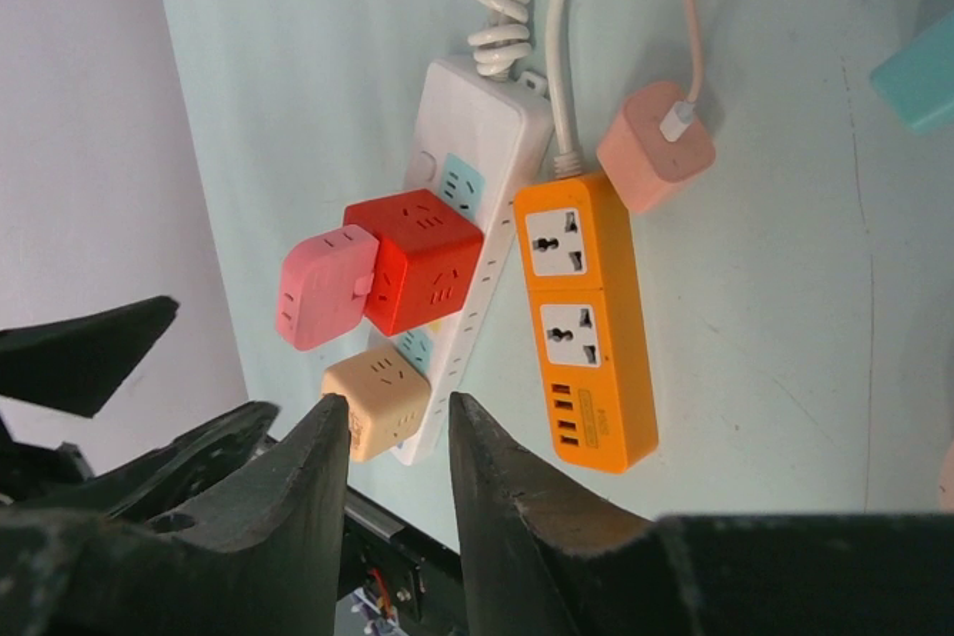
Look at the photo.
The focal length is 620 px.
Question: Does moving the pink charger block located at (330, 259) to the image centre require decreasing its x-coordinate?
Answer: no

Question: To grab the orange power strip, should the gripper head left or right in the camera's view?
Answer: right

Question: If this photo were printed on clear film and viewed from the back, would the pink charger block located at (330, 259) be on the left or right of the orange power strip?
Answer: right

